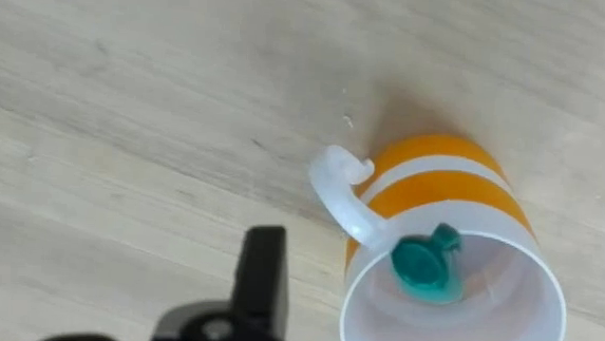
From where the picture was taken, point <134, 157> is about thirty-two centimetres away.
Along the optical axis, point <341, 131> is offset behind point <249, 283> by eighteen centimetres.
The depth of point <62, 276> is thirty-five centimetres.
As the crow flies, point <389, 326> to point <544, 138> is ten centimetres.
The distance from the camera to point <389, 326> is twenty-eight centimetres.
